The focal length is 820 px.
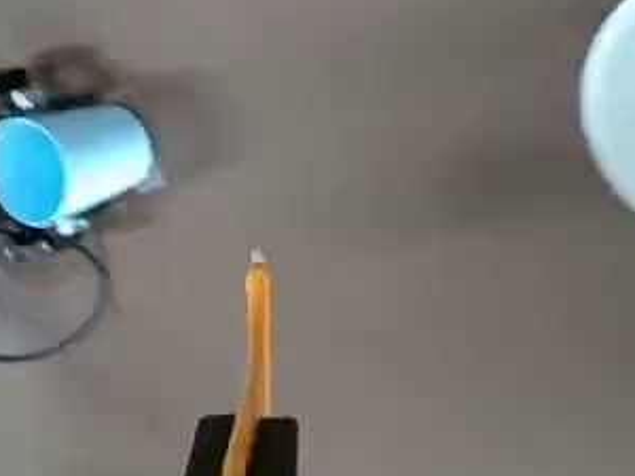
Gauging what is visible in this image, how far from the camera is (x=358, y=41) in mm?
431

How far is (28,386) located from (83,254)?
214 millimetres

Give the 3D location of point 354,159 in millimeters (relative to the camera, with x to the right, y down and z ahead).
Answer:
(21, -45, 468)

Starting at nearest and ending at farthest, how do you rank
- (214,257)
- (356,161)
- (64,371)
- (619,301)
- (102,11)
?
(619,301) < (356,161) < (102,11) < (214,257) < (64,371)

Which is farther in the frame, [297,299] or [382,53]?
[297,299]

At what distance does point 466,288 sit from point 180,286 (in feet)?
0.759

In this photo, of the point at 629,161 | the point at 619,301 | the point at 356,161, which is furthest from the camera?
the point at 356,161

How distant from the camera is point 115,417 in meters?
0.737

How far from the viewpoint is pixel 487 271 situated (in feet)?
1.483

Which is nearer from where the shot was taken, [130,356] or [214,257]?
[214,257]

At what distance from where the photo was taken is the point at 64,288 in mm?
692

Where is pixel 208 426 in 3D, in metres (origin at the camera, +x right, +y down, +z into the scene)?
(-0.019, 0.033, 0.147)

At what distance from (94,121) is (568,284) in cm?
30.7

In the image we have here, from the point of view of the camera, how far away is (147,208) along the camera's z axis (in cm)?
58.9

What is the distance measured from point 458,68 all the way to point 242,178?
17.3cm

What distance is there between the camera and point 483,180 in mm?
428

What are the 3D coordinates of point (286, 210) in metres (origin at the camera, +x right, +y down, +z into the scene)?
(-0.020, -0.018, 0.514)

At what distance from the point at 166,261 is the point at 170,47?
0.167 m

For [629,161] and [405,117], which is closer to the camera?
[629,161]

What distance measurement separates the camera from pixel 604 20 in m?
0.358

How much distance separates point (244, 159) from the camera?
51.5 cm

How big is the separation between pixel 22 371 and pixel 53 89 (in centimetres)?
32.8

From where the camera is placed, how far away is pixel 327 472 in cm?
60.3
